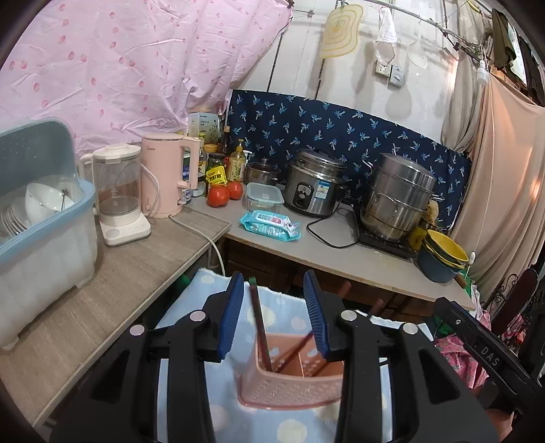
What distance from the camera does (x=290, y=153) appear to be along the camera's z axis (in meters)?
1.112

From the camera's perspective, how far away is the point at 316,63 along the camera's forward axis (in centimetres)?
93.6

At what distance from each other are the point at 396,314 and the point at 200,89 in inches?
53.76

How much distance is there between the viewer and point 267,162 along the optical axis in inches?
42.66

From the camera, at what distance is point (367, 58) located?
839 millimetres

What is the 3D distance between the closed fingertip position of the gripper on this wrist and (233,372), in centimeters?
27.9

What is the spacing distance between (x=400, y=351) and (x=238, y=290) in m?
0.085

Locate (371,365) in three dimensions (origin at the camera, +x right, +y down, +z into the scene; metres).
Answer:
(0.031, 0.046, 0.049)

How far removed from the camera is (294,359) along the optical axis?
0.235 meters

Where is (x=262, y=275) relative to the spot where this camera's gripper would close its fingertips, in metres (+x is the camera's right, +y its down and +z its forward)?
(-0.040, 0.182, 0.693)

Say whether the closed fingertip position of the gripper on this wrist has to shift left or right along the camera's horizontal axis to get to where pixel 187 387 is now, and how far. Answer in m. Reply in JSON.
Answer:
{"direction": "left", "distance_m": 0.024}

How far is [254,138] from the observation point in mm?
1139

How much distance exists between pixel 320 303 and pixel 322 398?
0.897ft

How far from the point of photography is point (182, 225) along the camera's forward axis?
1.885ft

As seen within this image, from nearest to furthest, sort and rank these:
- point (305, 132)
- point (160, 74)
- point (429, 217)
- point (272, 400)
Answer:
point (272, 400) → point (160, 74) → point (429, 217) → point (305, 132)

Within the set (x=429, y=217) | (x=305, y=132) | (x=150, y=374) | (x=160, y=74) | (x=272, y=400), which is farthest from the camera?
(x=305, y=132)

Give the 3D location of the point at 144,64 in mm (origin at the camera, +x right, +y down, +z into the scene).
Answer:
(-409, -498, 428)

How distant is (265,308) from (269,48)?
133.9 centimetres

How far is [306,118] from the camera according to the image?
993 mm

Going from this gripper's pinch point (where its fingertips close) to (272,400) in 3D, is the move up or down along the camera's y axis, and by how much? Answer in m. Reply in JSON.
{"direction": "down", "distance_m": 0.225}

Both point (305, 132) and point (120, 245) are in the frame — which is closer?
point (120, 245)

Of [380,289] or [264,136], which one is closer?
[380,289]

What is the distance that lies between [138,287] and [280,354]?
298mm

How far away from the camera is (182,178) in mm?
592

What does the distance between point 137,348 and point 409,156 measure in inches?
47.75

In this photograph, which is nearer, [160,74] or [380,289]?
[160,74]

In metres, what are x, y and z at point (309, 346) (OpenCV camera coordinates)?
(0.050, 0.171, 0.247)
